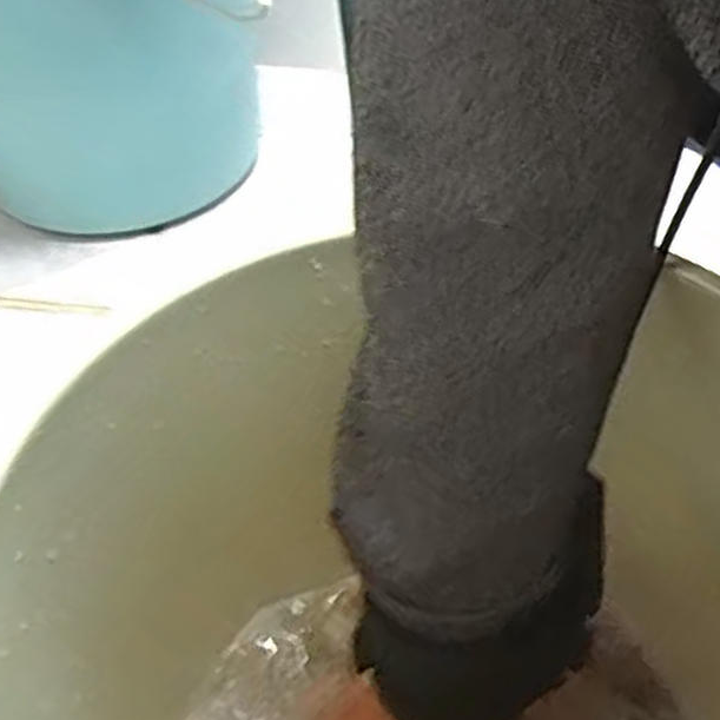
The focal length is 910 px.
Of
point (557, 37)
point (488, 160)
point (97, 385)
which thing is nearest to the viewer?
point (557, 37)

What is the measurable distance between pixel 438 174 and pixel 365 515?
146 mm

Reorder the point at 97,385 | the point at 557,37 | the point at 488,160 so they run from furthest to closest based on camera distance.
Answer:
the point at 97,385 > the point at 488,160 > the point at 557,37

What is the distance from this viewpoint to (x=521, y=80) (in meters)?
0.226

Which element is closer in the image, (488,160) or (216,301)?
(488,160)

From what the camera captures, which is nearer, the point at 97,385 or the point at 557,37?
the point at 557,37

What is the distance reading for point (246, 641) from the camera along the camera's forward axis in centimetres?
51.7

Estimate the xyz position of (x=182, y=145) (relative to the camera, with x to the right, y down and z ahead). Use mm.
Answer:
(-200, -245, 1020)

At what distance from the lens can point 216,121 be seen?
102.8 centimetres

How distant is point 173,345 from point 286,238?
31.53 inches

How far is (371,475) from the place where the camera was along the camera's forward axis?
346mm

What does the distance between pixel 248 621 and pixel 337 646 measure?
5.1cm

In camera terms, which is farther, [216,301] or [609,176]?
[216,301]

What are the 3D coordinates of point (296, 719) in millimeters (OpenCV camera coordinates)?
(-29, 174, 484)

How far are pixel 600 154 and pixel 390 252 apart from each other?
70 mm

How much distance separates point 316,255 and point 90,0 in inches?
22.29

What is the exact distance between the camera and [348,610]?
0.544 meters

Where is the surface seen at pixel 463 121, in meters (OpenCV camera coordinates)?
(0.028, -0.065, 0.240)

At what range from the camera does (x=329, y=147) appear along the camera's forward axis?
3.883 ft

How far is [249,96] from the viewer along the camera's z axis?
1.042 m

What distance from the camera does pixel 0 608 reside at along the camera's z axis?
321 mm

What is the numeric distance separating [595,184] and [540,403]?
0.255 ft

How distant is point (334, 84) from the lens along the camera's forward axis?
115.7cm
